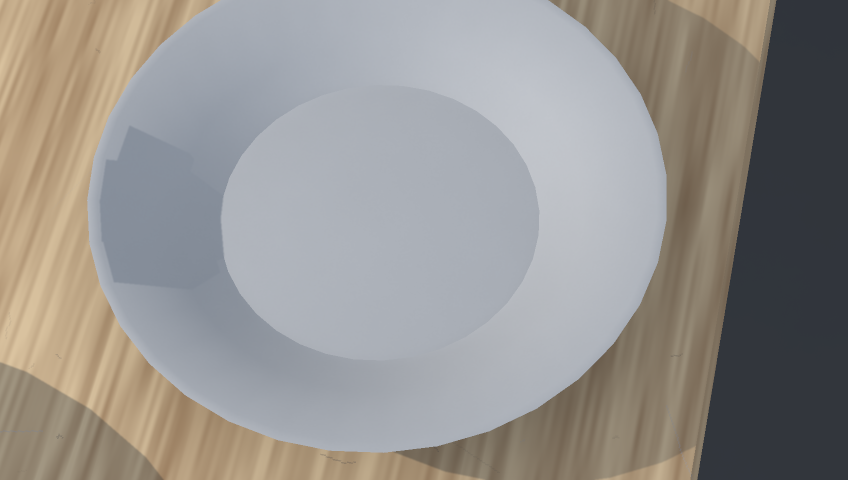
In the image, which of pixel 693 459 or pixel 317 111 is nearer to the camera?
pixel 693 459

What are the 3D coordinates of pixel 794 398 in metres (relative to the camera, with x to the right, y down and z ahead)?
(0.253, 0.108, 1.466)

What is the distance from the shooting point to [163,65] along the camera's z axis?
67.0 centimetres

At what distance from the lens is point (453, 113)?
67.8cm

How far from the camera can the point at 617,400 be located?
2.069 feet

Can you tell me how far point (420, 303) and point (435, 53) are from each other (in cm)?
8.8

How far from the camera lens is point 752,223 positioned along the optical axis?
1537mm

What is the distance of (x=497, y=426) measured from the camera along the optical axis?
1.981 ft

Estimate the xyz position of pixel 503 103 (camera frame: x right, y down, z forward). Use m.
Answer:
(0.025, -0.043, 0.676)

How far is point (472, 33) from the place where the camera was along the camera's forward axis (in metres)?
0.682

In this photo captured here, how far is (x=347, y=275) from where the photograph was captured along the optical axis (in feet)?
2.130

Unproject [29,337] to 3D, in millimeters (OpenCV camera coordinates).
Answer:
(-119, 29, 646)

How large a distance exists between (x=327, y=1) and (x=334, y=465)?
0.508ft

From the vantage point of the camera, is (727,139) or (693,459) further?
(727,139)

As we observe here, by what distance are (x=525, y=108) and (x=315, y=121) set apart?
0.066 m

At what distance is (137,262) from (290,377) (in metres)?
0.059

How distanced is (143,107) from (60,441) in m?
0.108

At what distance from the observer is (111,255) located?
2.088 feet

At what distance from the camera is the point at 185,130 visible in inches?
26.28

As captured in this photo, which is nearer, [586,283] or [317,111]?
[586,283]

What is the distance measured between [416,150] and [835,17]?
1014mm
